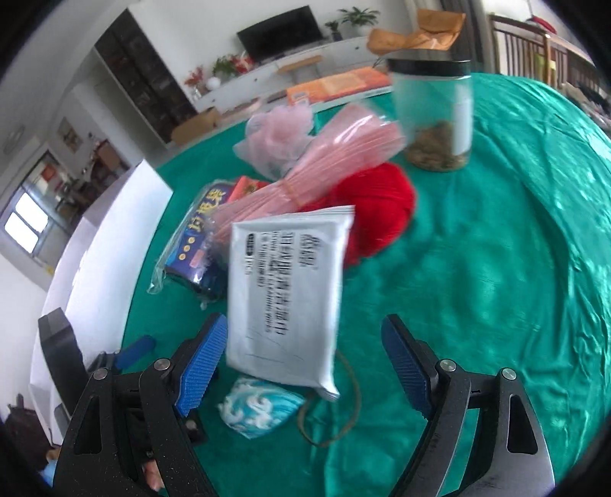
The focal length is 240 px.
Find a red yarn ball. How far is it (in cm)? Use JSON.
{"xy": [374, 207], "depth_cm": 14.7}
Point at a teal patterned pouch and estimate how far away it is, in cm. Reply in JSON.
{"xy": [259, 411], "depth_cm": 11.7}
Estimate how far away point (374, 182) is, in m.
0.151
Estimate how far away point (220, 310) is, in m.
0.209
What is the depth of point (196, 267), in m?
0.187
